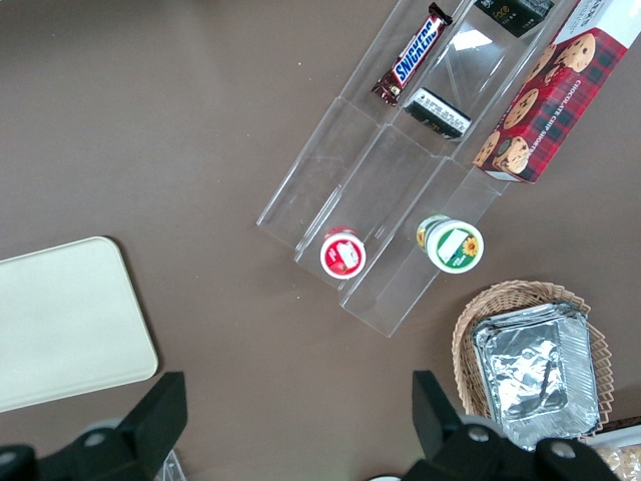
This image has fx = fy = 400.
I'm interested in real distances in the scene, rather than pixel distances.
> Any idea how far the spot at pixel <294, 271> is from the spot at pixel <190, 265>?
around 163mm
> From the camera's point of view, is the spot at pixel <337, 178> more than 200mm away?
yes
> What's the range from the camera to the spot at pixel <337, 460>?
around 670mm
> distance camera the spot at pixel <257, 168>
around 591mm
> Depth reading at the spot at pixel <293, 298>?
around 625mm
